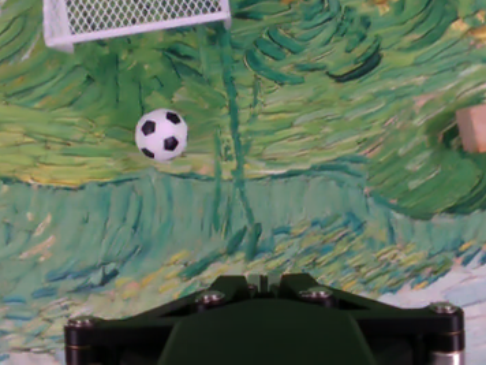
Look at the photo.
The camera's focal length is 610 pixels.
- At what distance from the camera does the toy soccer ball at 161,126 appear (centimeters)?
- 40.3 centimeters.
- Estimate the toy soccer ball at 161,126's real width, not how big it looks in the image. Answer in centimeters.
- 3.3 centimeters.
